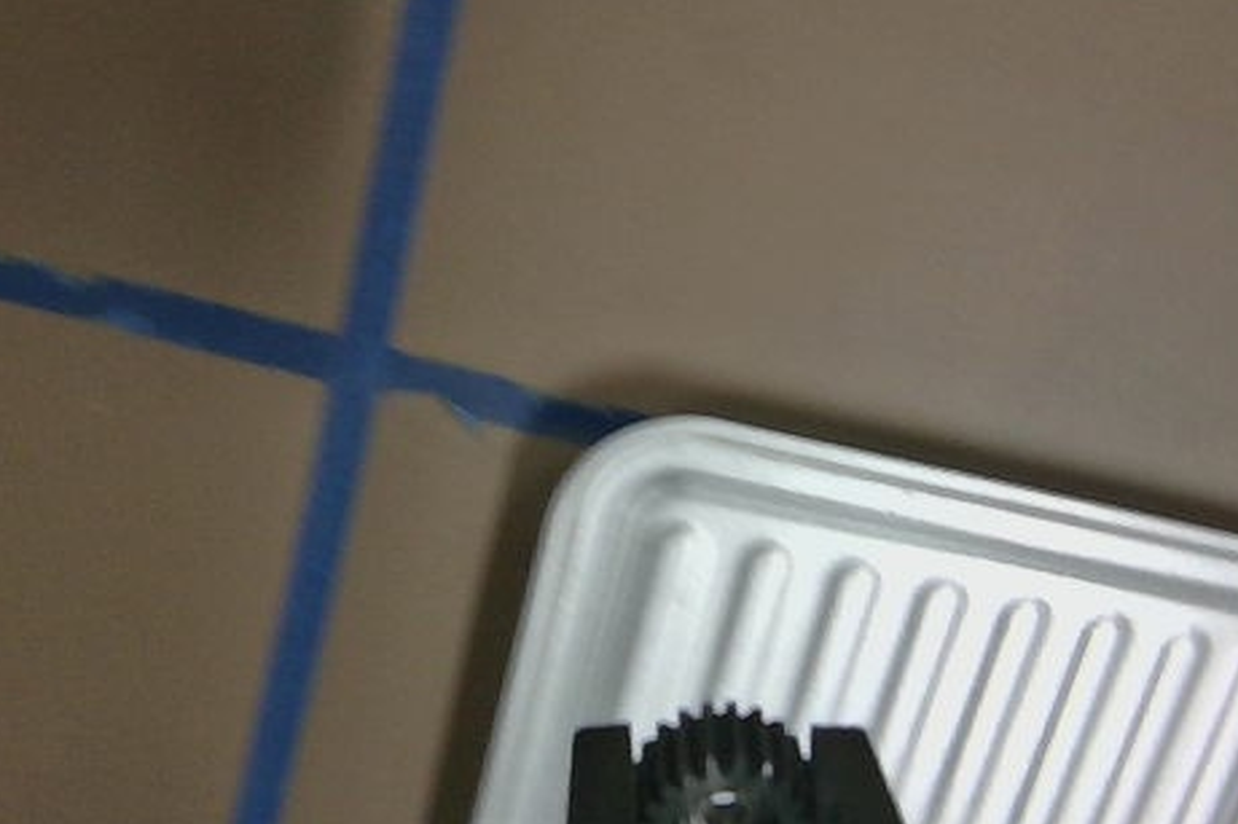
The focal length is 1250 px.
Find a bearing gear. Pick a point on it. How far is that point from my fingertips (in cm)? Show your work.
Where the fingertips would meet: pixel (720, 806), depth ≈ 16.0 cm
Bearing gear: pixel (721, 779), depth ≈ 14.3 cm
Forward = object depth - fingertip depth = 14.3 - 16.0 = -1.7 cm
Right of the fingertips ≈ -0.1 cm
Down from the fingertips ≈ -0.9 cm
Total distance = √(forward² + right² + down²) = √((-1.7)² + (-0.1)² + (-0.9)²) = 1.9 cm
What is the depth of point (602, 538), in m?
0.260
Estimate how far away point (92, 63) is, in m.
0.225
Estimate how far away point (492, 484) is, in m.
0.256
